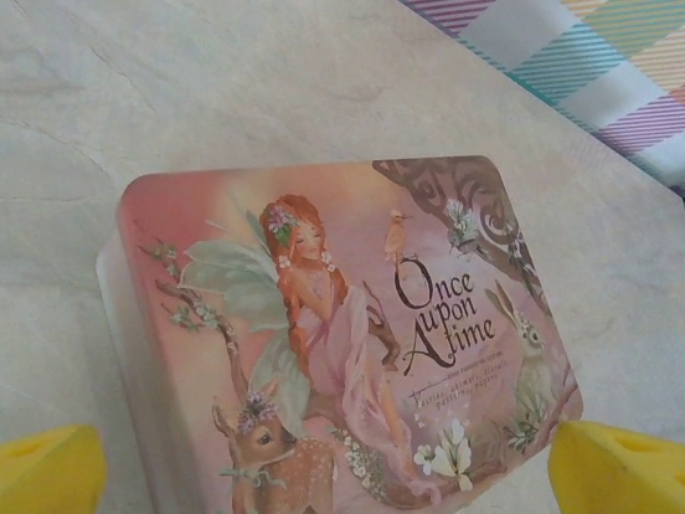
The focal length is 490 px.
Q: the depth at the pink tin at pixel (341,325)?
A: 0.220 meters
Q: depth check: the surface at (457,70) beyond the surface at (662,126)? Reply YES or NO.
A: NO
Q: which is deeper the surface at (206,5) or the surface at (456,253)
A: The surface at (206,5)
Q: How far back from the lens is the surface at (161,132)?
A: 0.291 meters
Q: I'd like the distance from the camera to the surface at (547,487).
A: 0.394 meters
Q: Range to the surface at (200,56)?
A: 0.324 meters
